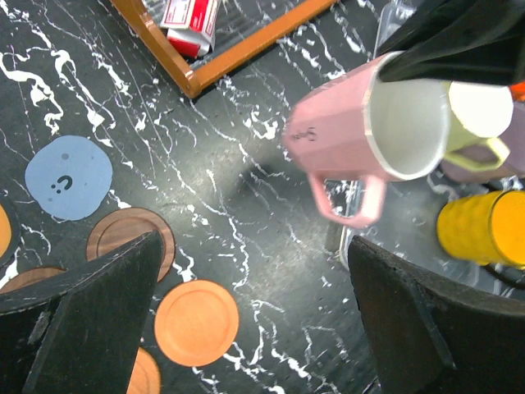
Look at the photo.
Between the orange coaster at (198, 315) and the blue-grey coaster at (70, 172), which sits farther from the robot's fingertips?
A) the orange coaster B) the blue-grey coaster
B)
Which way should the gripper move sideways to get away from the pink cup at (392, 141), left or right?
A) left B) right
A)
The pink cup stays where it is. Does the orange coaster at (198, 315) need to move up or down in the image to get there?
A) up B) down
A)
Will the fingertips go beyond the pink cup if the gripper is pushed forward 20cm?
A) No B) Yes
B)
